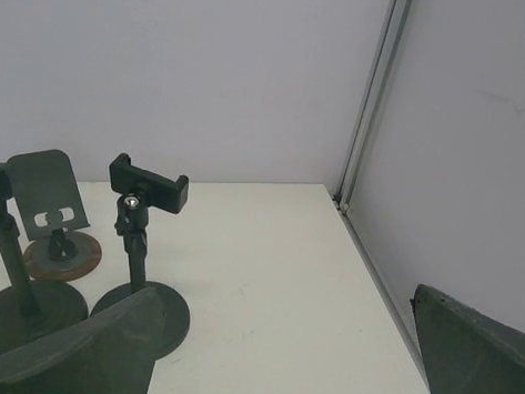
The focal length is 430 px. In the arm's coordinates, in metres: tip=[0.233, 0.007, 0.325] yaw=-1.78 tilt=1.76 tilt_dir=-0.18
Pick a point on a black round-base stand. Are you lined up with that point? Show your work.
Black round-base stand: pixel (0, 326)
Where the gripper would land if lowered vertically: below the picture
Offset right in the picture ≈ -0.263 m
Offset up in the picture ≈ 0.190 m
Picture right, in the arm's axes = (cos(yaw), sin(yaw)) = (cos(-1.78), sin(-1.78)) = (-0.208, -0.978)
Picture up, in the arm's axes = (-sin(yaw), cos(yaw)) = (0.978, -0.208)
Move = offset right × picture right + offset up × picture up = -0.263 × (-0.208, -0.978) + 0.190 × (0.978, -0.208) = (0.241, 0.218) m
Target = tip + move = (0.233, 0.007) + (0.241, 0.218) = (0.474, 0.225) m
Distance to move = √(0.241² + 0.218²) = 0.325 m
Lined up (within 0.02 m)? 0.325 ≥ 0.02, so no
